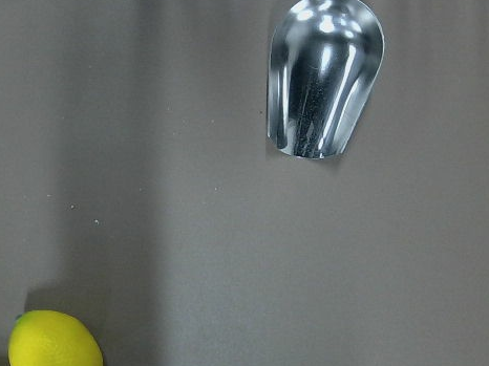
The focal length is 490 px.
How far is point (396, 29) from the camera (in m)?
0.458
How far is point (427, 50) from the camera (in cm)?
45.8
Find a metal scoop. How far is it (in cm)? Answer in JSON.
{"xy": [326, 47], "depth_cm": 42.5}
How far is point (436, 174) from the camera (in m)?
0.454
